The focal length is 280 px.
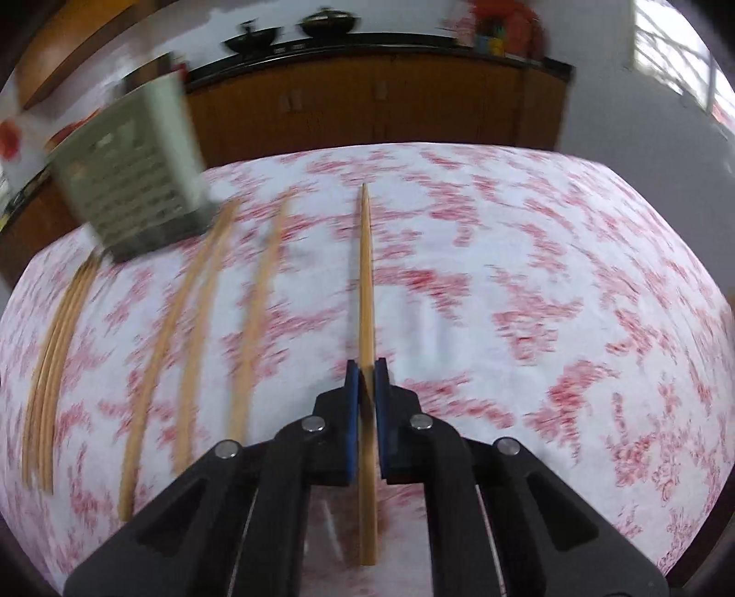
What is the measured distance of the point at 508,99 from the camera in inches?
41.04

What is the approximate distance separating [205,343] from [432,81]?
1.380 meters

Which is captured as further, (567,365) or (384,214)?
(384,214)

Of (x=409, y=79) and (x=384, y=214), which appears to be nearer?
(x=384, y=214)

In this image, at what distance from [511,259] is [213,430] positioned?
0.205m

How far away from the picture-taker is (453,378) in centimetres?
12.4

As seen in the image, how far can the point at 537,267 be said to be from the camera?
0.553ft

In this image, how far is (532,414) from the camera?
0.108 m

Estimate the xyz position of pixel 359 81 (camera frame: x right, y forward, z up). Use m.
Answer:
(-0.031, 0.955, 0.949)

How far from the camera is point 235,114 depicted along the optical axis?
96.1cm

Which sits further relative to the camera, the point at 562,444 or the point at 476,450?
the point at 562,444

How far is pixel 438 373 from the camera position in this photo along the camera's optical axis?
0.127 meters

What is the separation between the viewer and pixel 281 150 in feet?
3.813

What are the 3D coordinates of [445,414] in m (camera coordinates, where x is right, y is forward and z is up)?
(0.035, 0.114, -0.051)

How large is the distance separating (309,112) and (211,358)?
49.67 inches

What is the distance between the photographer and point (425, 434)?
0.069 m

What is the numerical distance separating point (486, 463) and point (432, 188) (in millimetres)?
226
